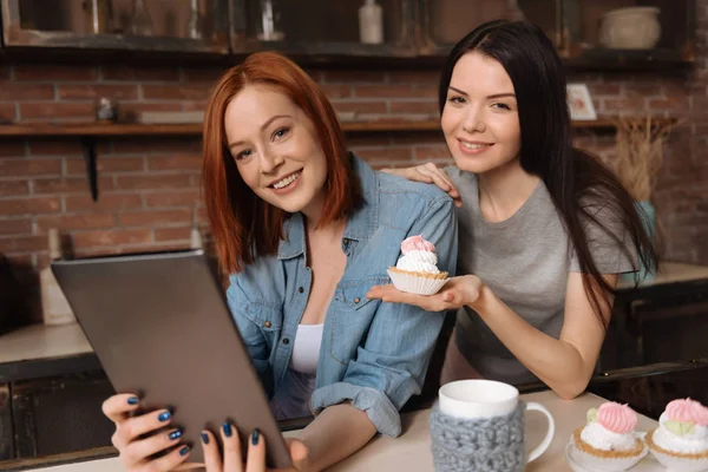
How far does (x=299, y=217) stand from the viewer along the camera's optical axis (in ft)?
4.44

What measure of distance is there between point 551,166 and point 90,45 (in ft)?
5.23

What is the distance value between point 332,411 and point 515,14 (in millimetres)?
2340

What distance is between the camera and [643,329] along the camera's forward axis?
2547 mm

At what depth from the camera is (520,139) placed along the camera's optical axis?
55.1 inches

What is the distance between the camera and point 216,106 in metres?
1.21

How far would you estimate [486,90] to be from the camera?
4.48ft

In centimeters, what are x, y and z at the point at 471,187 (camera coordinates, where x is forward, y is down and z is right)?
(158, -12, 28)

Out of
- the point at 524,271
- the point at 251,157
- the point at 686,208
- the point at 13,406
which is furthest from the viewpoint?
the point at 686,208

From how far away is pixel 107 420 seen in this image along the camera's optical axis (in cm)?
205

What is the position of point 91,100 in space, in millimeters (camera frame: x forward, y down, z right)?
(2480, -507, -985)

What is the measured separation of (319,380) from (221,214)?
37 centimetres

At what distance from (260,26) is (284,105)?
1.35m

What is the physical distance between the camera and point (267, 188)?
1233 mm

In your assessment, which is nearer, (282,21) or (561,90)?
(561,90)

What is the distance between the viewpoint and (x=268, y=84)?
47.8 inches

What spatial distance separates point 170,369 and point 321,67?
7.05 ft

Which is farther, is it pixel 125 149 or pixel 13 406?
pixel 125 149

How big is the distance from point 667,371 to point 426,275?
0.49m

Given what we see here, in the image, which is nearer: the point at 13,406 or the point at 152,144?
the point at 13,406

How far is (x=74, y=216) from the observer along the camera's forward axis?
250 centimetres

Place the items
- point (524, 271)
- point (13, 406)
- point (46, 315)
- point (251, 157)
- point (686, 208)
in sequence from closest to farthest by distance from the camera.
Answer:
point (251, 157) < point (524, 271) < point (13, 406) < point (46, 315) < point (686, 208)

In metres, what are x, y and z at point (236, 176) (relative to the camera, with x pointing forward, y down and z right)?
(1.31, -0.12, -0.23)
